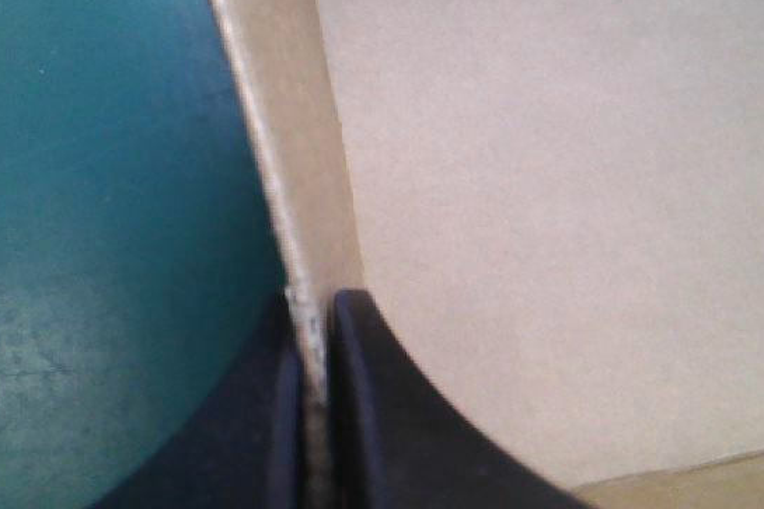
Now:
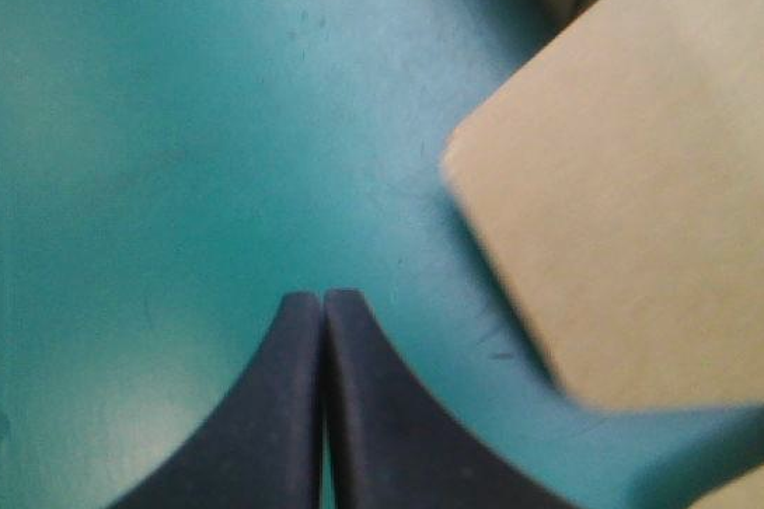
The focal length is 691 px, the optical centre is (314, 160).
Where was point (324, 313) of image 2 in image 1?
on the gripper
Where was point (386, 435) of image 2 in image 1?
on the gripper
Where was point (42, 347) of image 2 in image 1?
out of view
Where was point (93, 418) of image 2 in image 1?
out of view
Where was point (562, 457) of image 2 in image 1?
out of view
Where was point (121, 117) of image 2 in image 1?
out of view
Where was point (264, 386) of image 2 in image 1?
on the gripper
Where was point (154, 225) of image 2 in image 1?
out of view
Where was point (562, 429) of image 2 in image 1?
out of view
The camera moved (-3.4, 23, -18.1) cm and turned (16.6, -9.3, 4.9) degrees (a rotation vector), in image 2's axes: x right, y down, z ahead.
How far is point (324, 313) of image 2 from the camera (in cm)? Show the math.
Match in image 1: it moves with the camera, so can't triangulate
Depth by eye ≈ 10.6 cm
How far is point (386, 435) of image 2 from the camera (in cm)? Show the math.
Match in image 1: it moves with the camera, so can't triangulate
Depth by eye ≈ 7.4 cm
